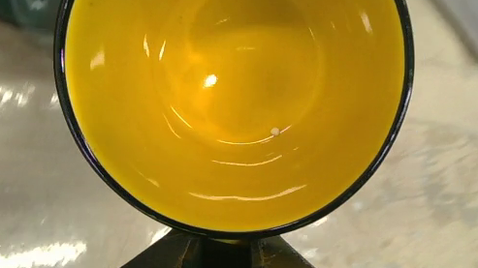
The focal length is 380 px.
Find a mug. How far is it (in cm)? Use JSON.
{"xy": [233, 49], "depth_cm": 13.2}
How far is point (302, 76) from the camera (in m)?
0.133
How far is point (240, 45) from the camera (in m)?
0.132
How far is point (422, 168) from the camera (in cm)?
36.0
